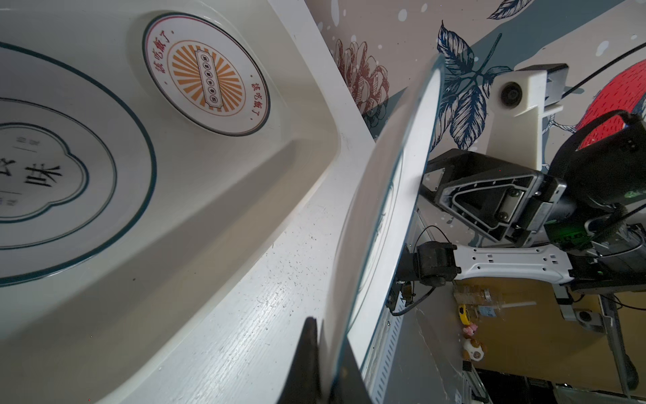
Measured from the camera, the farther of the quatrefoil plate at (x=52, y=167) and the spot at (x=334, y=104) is the spot at (x=334, y=104).
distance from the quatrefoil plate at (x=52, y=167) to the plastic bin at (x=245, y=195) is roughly 18.7 centimetres
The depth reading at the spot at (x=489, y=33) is 51.6 centimetres.
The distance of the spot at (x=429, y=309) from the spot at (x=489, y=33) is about 68.4 centimetres.
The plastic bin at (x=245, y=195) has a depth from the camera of 34.0 centimetres.
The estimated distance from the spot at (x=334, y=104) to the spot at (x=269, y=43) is 24.7 centimetres.
